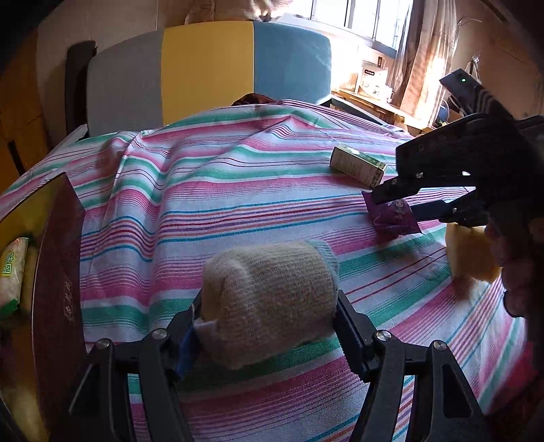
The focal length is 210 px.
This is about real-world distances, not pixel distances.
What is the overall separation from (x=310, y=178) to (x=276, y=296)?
180mm

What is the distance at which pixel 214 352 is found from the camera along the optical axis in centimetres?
7.6

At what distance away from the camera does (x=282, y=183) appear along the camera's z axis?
21.4cm

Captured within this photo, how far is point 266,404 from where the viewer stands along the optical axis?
0.265 feet

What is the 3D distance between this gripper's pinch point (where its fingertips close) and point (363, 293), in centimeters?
6.7

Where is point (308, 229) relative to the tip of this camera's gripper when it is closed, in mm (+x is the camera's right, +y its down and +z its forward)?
(32, -42, 43)

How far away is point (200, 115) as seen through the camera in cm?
29.3

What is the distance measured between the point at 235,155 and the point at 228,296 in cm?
19.2

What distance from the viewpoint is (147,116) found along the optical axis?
2.072 ft

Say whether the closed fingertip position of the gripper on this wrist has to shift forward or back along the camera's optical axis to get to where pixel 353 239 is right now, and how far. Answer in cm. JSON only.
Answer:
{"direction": "forward", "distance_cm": 4.0}

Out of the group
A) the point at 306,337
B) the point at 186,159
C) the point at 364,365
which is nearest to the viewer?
the point at 364,365

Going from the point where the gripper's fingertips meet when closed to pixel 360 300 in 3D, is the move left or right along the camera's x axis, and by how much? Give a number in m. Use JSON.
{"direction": "right", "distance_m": 0.063}

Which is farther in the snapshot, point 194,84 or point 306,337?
point 194,84

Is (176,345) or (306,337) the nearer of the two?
(176,345)

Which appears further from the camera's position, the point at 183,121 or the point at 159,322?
the point at 183,121

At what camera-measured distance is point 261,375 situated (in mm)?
92

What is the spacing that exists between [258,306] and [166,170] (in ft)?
0.722

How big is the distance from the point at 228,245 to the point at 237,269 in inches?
2.69

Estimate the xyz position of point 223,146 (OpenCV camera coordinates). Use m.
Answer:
(-0.065, -0.128, 0.265)

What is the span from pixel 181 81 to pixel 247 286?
877mm

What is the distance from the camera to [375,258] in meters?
0.160

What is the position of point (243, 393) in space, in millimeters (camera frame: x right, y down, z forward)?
(-14, 78, 83)

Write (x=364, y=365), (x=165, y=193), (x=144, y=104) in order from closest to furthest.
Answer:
(x=364, y=365)
(x=165, y=193)
(x=144, y=104)

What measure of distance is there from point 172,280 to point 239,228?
0.067 meters

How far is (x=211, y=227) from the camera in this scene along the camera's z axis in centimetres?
16.0

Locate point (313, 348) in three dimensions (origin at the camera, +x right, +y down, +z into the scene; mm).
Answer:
(25, 63, 105)

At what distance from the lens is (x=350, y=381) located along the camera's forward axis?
0.092 metres
